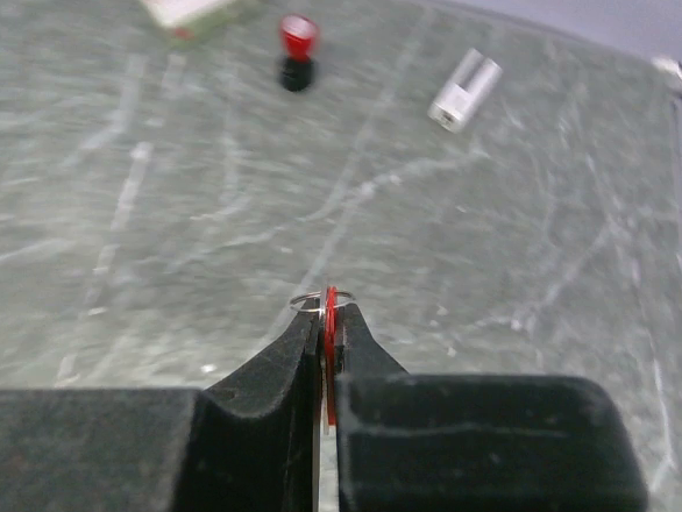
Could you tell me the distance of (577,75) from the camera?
56.9 centimetres

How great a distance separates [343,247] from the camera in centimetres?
45.9

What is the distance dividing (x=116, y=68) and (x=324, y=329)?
49.5 centimetres

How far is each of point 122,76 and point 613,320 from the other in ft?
1.903

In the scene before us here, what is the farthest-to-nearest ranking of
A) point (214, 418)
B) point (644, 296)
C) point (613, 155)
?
point (613, 155), point (644, 296), point (214, 418)

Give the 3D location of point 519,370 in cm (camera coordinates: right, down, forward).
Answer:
(17.4, 11.2, 44.1)

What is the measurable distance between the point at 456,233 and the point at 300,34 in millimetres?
252

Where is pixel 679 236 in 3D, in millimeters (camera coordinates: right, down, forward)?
(390, -22, 513)

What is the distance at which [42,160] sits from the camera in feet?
1.474

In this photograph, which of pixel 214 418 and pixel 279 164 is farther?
pixel 279 164

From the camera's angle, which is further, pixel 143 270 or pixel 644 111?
pixel 644 111

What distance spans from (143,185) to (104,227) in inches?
2.15

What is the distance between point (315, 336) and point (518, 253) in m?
0.419

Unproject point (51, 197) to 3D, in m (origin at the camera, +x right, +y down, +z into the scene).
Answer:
(-0.275, -0.056, 0.439)

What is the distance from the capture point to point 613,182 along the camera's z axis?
1.722 ft

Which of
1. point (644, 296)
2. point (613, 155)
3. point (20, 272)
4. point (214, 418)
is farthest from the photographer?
point (613, 155)

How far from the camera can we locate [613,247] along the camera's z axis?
1.632ft

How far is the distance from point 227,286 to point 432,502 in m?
0.419

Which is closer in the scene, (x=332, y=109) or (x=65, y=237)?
(x=65, y=237)

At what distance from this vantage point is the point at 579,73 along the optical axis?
57.0 centimetres

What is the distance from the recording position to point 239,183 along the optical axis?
46.7 cm

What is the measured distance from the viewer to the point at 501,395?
3.3 cm

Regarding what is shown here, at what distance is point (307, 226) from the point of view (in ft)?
1.512
